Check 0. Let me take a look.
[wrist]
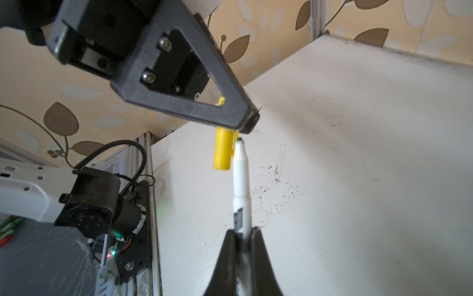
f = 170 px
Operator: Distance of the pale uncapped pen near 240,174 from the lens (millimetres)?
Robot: 85 mm
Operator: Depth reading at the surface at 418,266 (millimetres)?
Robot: 200 mm
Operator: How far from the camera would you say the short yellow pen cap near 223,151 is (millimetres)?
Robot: 101 mm
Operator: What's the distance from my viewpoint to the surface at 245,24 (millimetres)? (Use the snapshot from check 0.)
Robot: 539 mm
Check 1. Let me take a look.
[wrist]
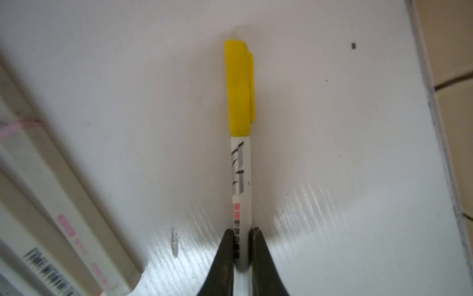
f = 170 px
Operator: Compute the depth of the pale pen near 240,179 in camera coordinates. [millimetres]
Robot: 82 mm
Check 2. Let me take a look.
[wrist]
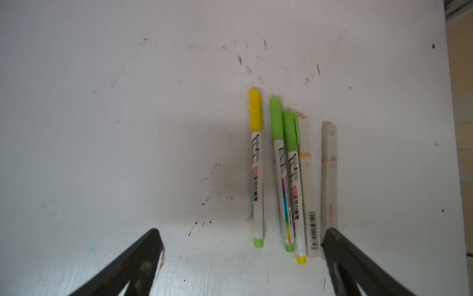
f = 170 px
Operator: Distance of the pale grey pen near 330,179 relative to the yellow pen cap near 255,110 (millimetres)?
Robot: 105 mm
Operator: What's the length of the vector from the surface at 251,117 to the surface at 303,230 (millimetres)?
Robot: 117 mm
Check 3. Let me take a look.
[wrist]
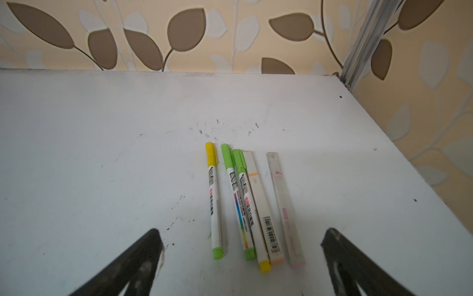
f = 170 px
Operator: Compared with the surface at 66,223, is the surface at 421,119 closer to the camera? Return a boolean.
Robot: false
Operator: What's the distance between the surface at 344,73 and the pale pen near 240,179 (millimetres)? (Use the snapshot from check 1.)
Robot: 77 mm
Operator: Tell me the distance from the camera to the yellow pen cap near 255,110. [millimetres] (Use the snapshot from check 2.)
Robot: 168 mm
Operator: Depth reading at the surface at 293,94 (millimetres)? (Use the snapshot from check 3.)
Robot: 371 mm
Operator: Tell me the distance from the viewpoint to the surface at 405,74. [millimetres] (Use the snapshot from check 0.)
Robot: 377 mm
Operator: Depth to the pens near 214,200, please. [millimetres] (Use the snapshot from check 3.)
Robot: 191 mm
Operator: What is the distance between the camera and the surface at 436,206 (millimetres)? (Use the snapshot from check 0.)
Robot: 228 mm
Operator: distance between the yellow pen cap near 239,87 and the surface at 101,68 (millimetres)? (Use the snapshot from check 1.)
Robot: 66 mm
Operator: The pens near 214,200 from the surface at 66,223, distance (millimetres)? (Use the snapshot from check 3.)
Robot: 160 mm
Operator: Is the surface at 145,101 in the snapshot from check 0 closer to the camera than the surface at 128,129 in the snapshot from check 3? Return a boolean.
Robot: true
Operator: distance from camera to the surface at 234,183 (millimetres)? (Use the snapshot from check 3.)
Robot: 210 mm
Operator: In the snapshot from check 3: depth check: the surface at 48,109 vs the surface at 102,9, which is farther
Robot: the surface at 102,9
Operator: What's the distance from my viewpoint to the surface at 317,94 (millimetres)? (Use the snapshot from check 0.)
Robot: 430 mm
